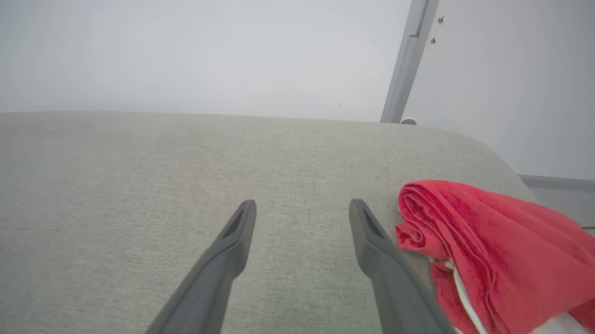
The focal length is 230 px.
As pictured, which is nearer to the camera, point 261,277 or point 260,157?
point 261,277

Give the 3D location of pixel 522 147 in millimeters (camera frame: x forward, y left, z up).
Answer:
(679, -683, 57)

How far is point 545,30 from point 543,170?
0.474 metres

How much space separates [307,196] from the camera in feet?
0.797

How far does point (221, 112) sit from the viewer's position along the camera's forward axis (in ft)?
1.936

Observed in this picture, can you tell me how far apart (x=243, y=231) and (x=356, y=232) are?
44 millimetres

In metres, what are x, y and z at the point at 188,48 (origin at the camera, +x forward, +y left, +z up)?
(0.492, 0.234, 0.257)

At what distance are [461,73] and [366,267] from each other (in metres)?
0.665

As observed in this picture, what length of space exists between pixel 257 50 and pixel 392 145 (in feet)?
1.149

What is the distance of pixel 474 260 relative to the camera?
15.4 centimetres

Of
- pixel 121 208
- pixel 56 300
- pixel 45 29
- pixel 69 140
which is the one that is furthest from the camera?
pixel 45 29

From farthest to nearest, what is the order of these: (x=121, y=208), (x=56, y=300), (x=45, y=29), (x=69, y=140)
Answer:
(x=45, y=29) > (x=69, y=140) > (x=121, y=208) > (x=56, y=300)

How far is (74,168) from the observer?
276 millimetres

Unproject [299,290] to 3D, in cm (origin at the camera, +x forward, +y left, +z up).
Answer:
(17.7, -0.1, -9.6)

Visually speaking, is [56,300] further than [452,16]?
No

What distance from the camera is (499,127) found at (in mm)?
644

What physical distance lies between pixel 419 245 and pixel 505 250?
0.173 ft

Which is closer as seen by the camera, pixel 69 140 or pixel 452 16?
pixel 69 140

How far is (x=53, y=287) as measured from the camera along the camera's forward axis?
0.174m

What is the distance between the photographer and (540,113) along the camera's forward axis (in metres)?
0.604

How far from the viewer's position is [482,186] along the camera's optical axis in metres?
0.268

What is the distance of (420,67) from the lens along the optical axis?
55.7 cm

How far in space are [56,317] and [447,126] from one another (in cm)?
81.7
